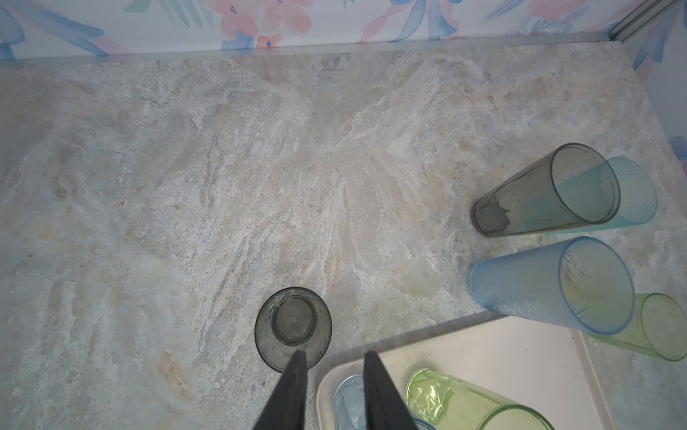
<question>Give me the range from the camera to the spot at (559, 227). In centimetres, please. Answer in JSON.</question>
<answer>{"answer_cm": 28.4}</answer>
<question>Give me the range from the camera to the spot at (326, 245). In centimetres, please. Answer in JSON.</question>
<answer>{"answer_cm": 34.4}</answer>
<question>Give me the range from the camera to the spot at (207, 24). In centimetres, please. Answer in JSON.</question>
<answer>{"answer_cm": 36.7}</answer>
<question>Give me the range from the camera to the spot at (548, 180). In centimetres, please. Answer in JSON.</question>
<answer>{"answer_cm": 26.6}</answer>
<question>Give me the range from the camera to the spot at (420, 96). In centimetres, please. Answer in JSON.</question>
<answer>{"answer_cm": 43.3}</answer>
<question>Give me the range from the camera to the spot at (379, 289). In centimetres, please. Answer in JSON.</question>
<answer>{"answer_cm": 34.3}</answer>
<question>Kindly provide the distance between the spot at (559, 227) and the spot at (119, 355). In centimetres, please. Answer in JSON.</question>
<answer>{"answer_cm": 50.6}</answer>
